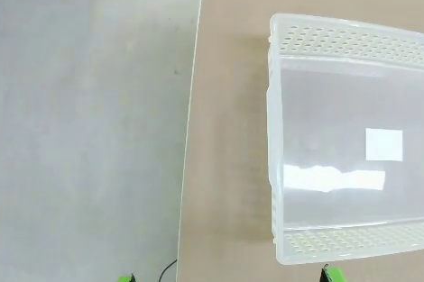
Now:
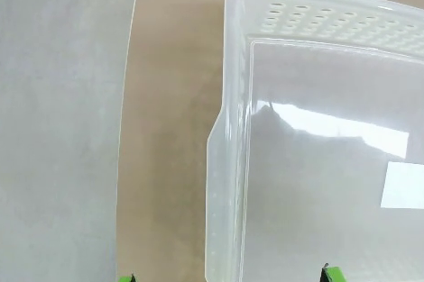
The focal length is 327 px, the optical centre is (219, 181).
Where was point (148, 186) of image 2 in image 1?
[211, 154]
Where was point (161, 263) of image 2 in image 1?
[219, 214]
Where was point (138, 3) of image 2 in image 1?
[202, 33]
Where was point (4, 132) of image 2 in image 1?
[10, 183]
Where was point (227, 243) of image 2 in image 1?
[283, 156]
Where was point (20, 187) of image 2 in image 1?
[24, 237]
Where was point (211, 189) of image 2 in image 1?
[272, 122]
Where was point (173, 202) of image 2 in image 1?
[229, 164]
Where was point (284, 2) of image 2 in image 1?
[300, 26]
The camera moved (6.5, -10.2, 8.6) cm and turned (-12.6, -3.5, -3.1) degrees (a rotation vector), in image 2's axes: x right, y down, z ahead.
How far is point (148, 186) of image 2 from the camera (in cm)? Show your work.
Match in image 1: (211, 154)
Lens distortion: small
Without the rotation = (211, 154) rotated by (12.6, 3.5, 3.1) degrees = (235, 79)
Disparity in y = 79 - 186 = -107 px
Pixels from centre = 79 - 181 = -102 px
Depth = (focal length · move down - pixels from centre · move ahead) / disparity = (327 · (-10.2) - (-102) · 8.6) / (-107) = (-3335.4 - (-877.2)) / (-107) = -2458.2 / (-107) = 23.0 cm
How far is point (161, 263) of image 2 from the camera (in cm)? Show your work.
Match in image 1: (219, 214)
Lens distortion: small
Without the rotation = (219, 214) rotated by (12.6, 3.5, 3.1) degrees = (239, 142)
Disparity in y = 142 - 263 = -121 px
Pixels from centre = 142 - 181 = -39 px
Depth = (focal length · move down - pixels from centre · move ahead) / disparity = (327 · (-10.2) - (-39) · 8.6) / (-121) = (-3335.4 - (-335.4)) / (-121) = -3000 / (-121) = 24.8 cm
